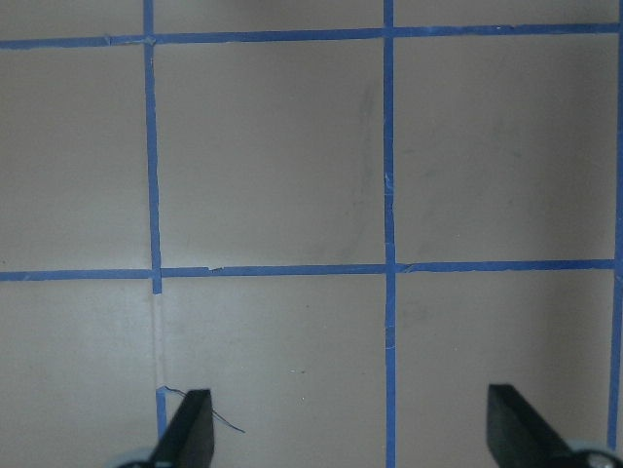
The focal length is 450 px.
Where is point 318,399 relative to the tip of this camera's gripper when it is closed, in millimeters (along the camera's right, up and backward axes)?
(-6, -117, -322)

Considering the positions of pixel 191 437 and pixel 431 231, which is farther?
pixel 431 231

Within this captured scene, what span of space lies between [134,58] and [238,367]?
1.100 feet

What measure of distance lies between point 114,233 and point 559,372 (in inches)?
19.32

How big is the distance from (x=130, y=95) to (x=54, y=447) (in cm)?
38.4

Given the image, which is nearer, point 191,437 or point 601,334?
point 191,437

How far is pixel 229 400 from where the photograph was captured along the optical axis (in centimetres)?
48.3

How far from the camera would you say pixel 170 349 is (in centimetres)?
47.9

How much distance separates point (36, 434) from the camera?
1.591 feet

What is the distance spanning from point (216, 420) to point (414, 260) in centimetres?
27.1

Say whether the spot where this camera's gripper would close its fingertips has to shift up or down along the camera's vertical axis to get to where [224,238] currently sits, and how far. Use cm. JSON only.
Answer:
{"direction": "up", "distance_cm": 5.5}

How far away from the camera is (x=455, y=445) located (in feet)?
1.59

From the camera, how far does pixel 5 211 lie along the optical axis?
470mm

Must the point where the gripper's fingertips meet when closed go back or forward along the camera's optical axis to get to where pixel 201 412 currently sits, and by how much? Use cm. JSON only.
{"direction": "back", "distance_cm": 2.7}

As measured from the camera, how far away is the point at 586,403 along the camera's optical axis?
1.575 feet

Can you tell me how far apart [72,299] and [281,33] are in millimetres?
350

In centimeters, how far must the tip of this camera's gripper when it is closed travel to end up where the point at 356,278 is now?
31.4

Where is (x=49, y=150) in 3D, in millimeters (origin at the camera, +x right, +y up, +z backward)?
(-272, 87, -465)

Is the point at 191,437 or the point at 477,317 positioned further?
the point at 477,317

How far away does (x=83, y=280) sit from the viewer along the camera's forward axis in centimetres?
47.4

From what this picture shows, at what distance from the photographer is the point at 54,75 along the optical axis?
1.504ft

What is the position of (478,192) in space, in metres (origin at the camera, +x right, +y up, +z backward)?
(0.170, 0.044, -0.463)

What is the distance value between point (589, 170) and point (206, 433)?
0.47 meters

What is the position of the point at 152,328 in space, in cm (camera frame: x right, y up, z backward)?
(-16.9, -9.8, -47.7)

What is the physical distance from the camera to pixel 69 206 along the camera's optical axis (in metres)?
0.47
